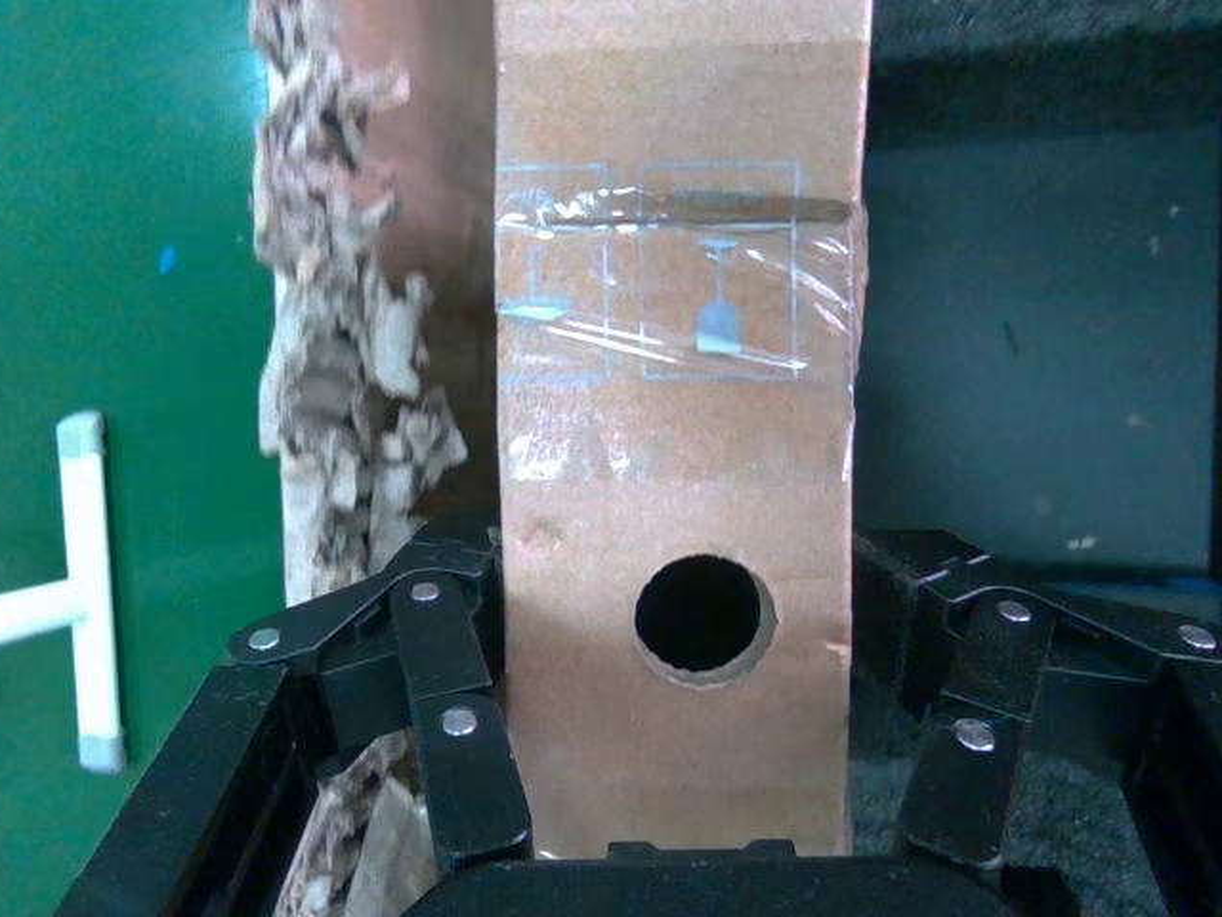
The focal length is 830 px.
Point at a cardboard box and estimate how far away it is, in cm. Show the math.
Position in the image: (678, 106)
Endpoints: (499, 428), (850, 428)
Size in the image = 850 - 499 = 351 px
Real size ~ 5.5 cm
Depth = focal length * real size / size in the image = 830 * 5.5 / 351 = 13.0 cm
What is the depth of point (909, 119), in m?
0.32
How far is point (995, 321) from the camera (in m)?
0.34
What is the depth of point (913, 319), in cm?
34.6
